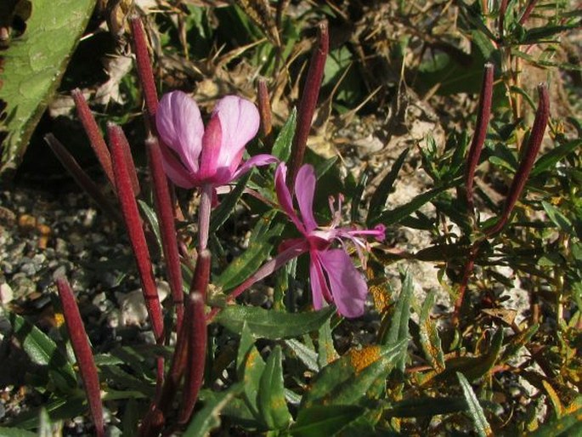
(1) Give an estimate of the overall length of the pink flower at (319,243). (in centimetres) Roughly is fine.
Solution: 3 cm
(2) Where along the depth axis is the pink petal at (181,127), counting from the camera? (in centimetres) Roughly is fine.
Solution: 22 cm
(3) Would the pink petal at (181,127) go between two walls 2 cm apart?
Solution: yes
